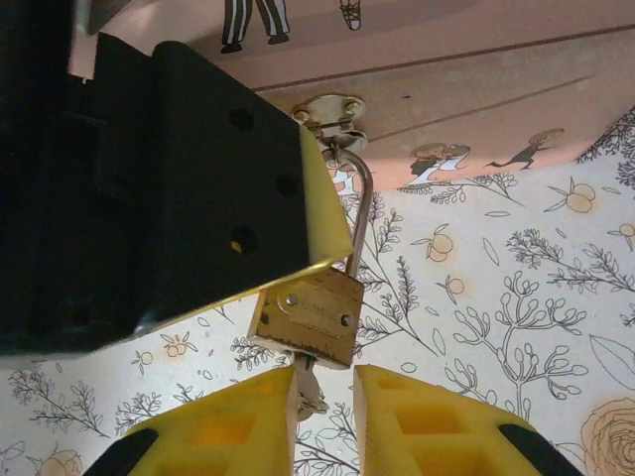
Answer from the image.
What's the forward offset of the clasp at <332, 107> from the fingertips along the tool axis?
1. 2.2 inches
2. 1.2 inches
1
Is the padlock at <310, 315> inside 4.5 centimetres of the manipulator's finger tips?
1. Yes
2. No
1
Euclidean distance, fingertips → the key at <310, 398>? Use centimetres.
1.0 centimetres.
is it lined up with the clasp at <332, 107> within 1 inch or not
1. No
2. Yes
1
